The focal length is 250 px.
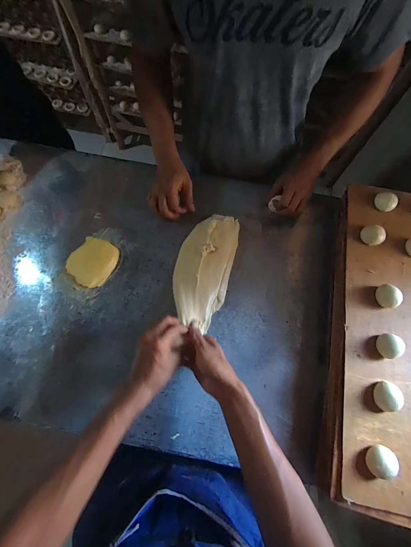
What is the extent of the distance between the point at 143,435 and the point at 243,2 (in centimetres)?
75.4

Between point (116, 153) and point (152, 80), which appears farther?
point (116, 153)

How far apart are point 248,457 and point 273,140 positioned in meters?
0.622

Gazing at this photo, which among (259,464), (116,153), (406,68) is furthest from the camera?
(116,153)

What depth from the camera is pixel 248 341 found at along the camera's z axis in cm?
53.1

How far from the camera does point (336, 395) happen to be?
447 mm

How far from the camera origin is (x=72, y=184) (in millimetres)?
658

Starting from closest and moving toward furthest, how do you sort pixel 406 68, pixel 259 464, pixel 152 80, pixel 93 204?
pixel 259 464 → pixel 152 80 → pixel 93 204 → pixel 406 68

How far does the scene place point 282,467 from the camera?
1.110 ft

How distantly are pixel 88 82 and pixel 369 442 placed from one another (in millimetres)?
2003

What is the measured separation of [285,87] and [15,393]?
2.589ft

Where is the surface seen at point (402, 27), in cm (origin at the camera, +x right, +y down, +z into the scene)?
(36.5, -45.7, 46.9)

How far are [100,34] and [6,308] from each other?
1455mm

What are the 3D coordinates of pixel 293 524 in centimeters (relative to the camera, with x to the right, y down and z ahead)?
(10.6, 30.4, 30.5)

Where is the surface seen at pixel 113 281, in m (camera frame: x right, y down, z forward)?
(-0.205, 0.017, 0.562)

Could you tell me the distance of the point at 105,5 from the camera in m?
1.172

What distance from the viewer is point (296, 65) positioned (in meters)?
0.456

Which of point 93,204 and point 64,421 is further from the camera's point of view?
point 93,204

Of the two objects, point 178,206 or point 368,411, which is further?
point 178,206

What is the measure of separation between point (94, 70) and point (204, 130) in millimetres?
1269

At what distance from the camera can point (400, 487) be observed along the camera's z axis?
1.292 feet

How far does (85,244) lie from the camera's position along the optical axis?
1.881 feet

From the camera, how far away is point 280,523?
1.027 ft
